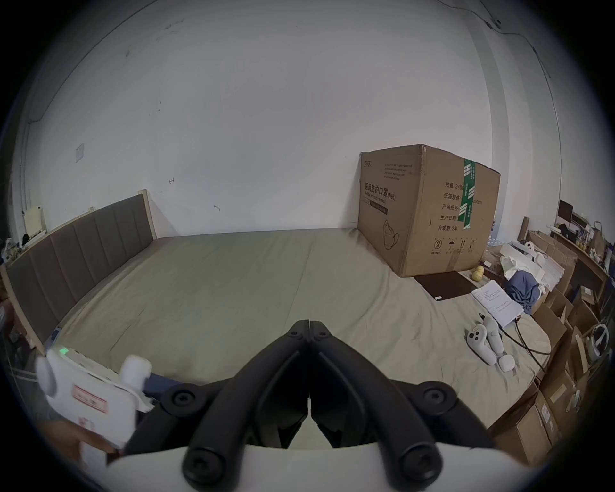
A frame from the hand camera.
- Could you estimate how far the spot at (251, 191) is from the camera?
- About 105.8 centimetres.
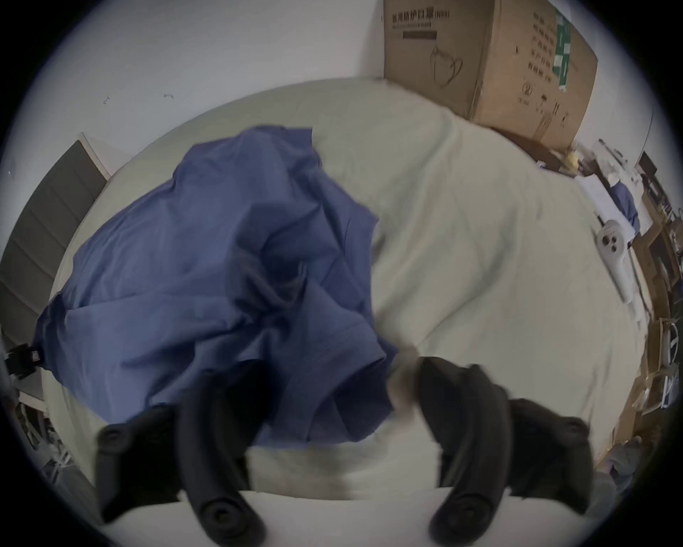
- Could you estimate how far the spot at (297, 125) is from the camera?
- About 28.3 centimetres.
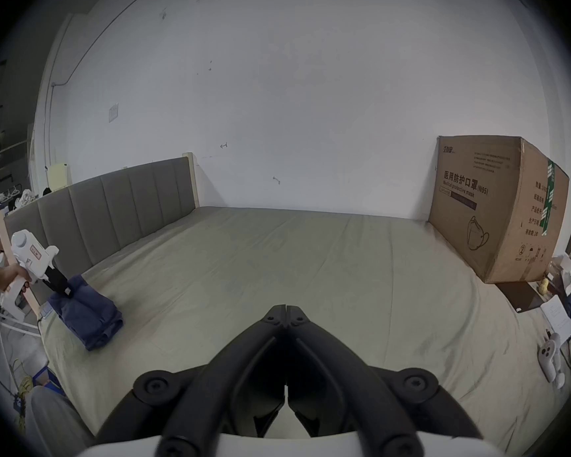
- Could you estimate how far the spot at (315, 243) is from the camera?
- About 68.9 centimetres.
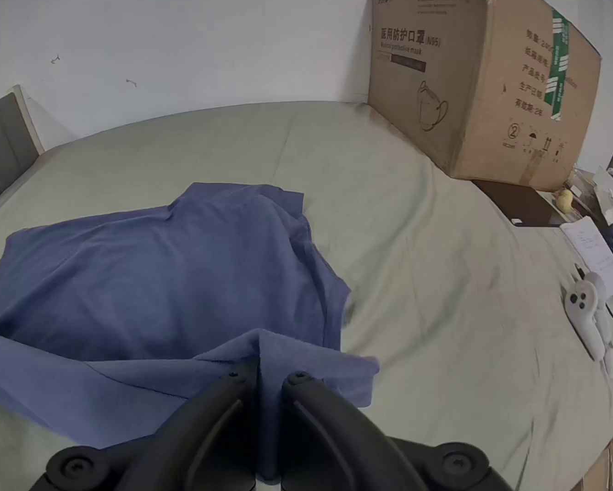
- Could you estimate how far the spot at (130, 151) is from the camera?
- About 57.8 centimetres.
